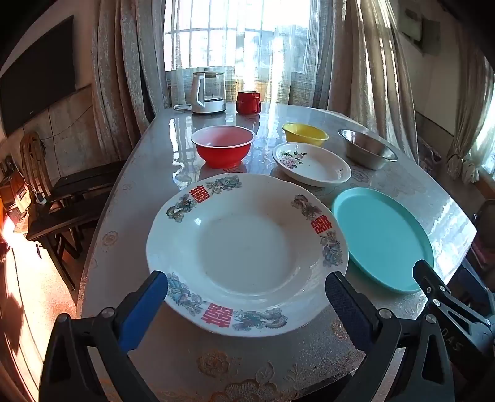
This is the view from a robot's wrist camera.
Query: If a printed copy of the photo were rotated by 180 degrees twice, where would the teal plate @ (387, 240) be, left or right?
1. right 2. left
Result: 1.
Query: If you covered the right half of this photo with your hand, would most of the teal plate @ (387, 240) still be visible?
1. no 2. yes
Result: 1.
